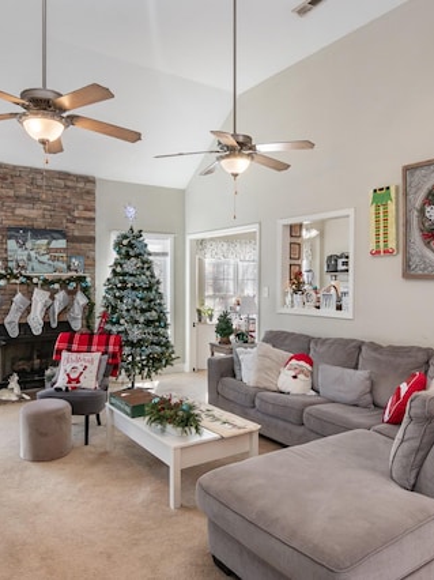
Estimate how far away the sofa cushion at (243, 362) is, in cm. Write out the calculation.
Edges: (247, 345), (246, 384)
Actual size ~ 39.3 cm
Apparent size = sqrt((247 - 246)**2 + (384 - 345)**2) = 39 px
Focal length ~ 450 px
Depth = focal length * actual size / apparent size = 450 * 39.3 / 39 = 453.5 cm
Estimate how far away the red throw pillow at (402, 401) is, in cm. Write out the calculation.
Edges: (422, 371), (385, 423)
Actual size ~ 42.7 cm
Apparent size = sqrt((422 - 385)**2 + (423 - 371)**2) = 64 px
Depth = focal length * actual size / apparent size = 450 * 42.7 / 64 = 300.2 cm
